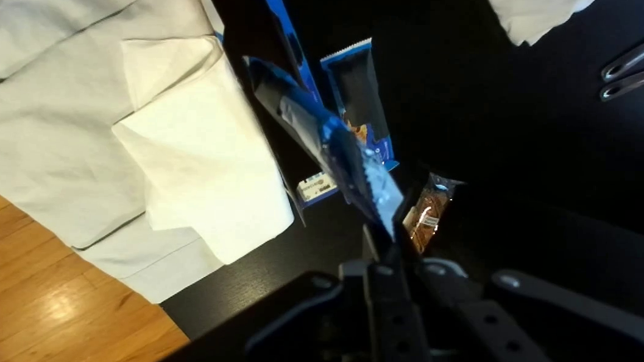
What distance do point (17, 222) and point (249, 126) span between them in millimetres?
1055

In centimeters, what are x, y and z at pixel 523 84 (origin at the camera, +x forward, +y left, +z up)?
(48.8, -21.4, 10.2)

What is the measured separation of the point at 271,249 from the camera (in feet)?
1.591

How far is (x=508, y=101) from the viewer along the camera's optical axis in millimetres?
492

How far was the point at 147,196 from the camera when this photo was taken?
1.292ft

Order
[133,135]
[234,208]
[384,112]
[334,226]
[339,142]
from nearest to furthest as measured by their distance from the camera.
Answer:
[339,142] < [133,135] < [234,208] < [384,112] < [334,226]

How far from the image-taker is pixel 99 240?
40.5 centimetres

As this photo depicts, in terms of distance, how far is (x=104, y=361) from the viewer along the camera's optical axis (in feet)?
4.501

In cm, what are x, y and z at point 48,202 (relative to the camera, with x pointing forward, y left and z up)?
(38.2, 23.9, -1.9)

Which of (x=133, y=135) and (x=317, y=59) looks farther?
(x=317, y=59)

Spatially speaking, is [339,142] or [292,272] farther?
[292,272]

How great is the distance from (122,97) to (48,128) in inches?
2.49

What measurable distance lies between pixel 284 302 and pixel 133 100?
310 mm

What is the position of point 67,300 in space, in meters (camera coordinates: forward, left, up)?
(1.256, 0.735, -0.347)

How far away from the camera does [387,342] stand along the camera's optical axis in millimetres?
89

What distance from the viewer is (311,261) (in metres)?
0.505

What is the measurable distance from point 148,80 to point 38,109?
0.087 meters

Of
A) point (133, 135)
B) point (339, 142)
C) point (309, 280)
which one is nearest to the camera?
point (309, 280)

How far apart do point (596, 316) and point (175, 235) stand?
0.372 meters

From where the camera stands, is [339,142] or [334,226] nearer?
[339,142]

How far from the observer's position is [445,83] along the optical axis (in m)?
0.463

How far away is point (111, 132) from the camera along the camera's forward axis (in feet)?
1.221

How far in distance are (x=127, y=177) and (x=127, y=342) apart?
3.897 ft
